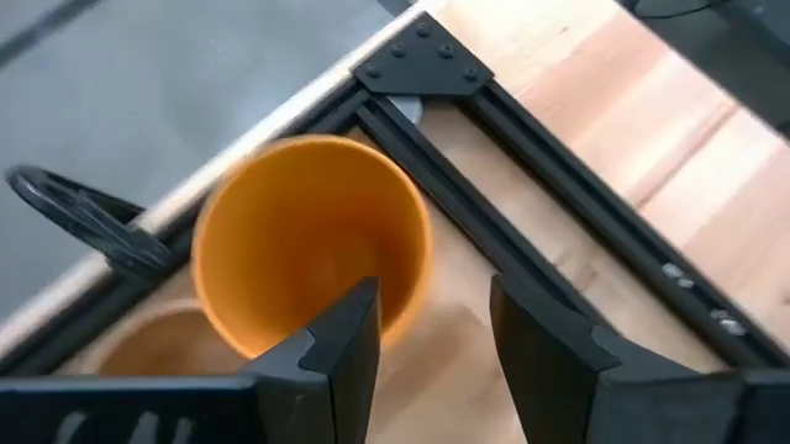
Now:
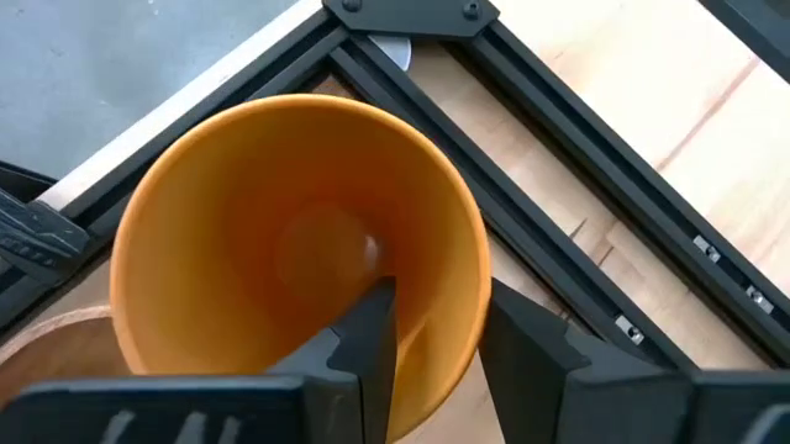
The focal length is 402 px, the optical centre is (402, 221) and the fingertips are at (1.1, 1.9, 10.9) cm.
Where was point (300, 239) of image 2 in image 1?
[325, 259]
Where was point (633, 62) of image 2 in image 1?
[617, 110]
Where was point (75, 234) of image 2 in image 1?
[162, 252]
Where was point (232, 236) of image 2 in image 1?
[275, 254]
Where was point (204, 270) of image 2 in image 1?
[255, 279]
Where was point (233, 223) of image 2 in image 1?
[276, 245]
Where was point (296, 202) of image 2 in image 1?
[323, 230]
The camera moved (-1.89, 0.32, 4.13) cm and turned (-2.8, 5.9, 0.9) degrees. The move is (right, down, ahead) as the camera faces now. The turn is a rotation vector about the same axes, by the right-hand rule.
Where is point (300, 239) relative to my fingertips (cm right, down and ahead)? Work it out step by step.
Match in image 1: (325, 259)
Lens distortion: small
Without the rotation = (325, 259) rotated by (2.8, -5.9, -0.9) degrees = (282, 242)
Shift in x = 282 - 300 = -18 px
Pixels from centre = 282 - 402 = -120 px
Depth = (focal length * move right - pixels from centre * move ahead) / shift = (402 * (-1.89) - (-120) * 4.13) / (-18) = (-759.78 - (-495.6)) / (-18) = -264.18 / (-18) = 14.7 cm
Right of the camera = (x - centre x) * depth / focal length = (300 - 402) * 14.7 / 402 = -3.7 cm
Down from the camera = (y - centre y) * depth / focal length = (239 - 221) * 14.7 / 402 = 0.7 cm
Offset = (right, down, depth) - fingertips = (-3.7, 0.7, 14.7) - (1.1, 1.9, 10.9) = (-4.8, -1.2, 3.8) cm
If I closed now, would that point be between the fingertips? no
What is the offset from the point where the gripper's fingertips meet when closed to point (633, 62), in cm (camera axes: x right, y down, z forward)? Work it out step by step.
Match in image 1: (617, 110)
Lens distortion: small
Without the rotation = (617, 110) rotated by (2.8, -5.9, -0.9) degrees = (567, 91)
Shift in x = 567 - 633 = -66 px
Pixels from centre = 567 - 402 = 165 px
Depth = (focal length * move right - pixels from centre * move ahead) / shift = (402 * (-1.89) - 165 * 4.13) / (-66) = (-759.78 - 681.45) / (-66) = -1441.23 / (-66) = 21.8 cm
Right of the camera: about 12.7 cm
Down from the camera: about -8.8 cm
Offset = (right, down, depth) - fingertips = (12.7, -8.8, 21.8) - (1.1, 1.9, 10.9) = (11.6, -10.7, 10.9) cm
If I closed now, would that point be between the fingertips? no
